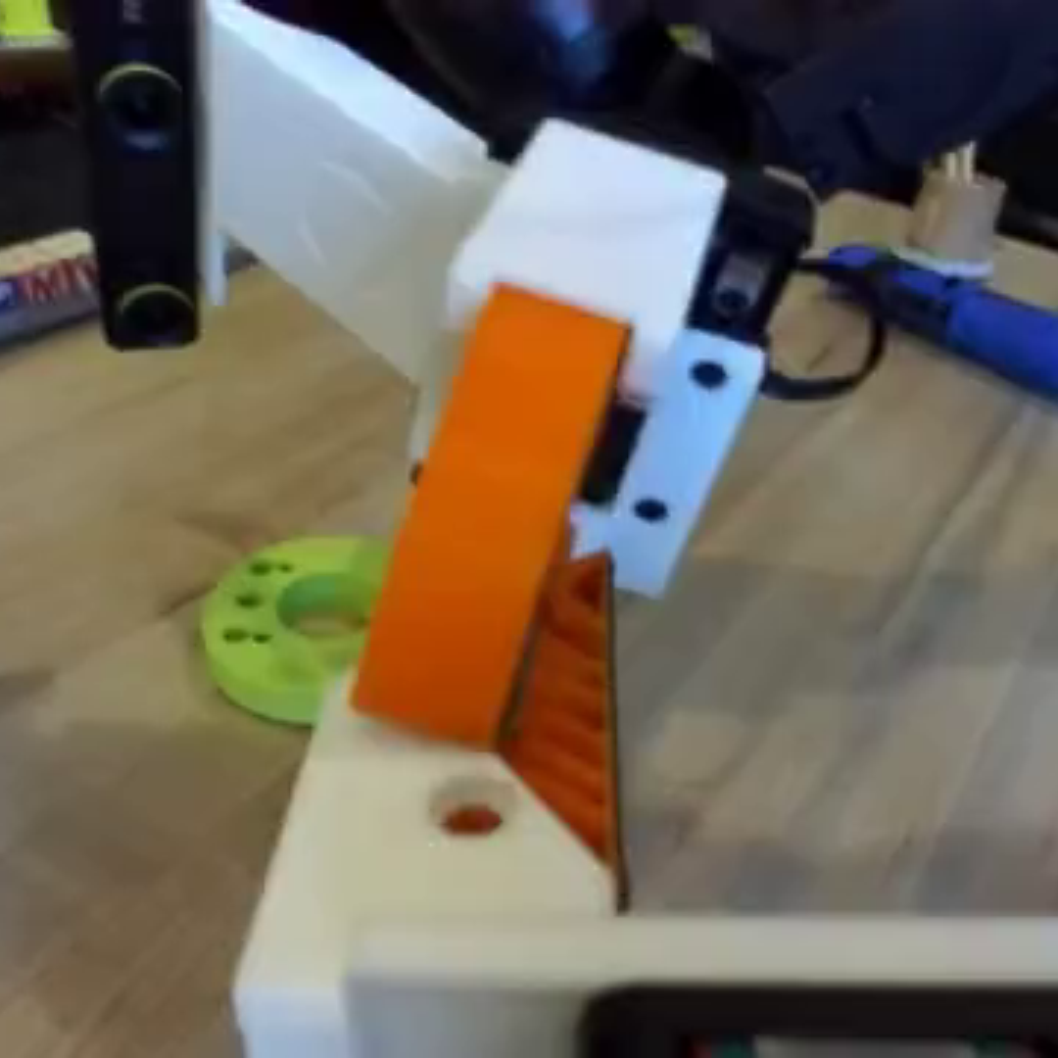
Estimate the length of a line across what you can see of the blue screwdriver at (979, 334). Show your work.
Actual size: about 4.3 cm
Opposite edges: (970, 359), (995, 293)
Apparent size = sqrt((995 - 970)^2 + (359 - 293)^2) = 71 px
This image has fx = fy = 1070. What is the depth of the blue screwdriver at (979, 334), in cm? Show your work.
Depth = focal length * actual size / apparent size = 1070 * 4.3 / 71 = 64.8 cm
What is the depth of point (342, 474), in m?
0.497
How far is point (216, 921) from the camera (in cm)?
30.7
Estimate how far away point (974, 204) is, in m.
0.706
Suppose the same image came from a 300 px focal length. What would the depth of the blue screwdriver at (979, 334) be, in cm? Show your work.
Depth = focal length * actual size / apparent size = 300 * 4.3 / 71 = 18.2 cm
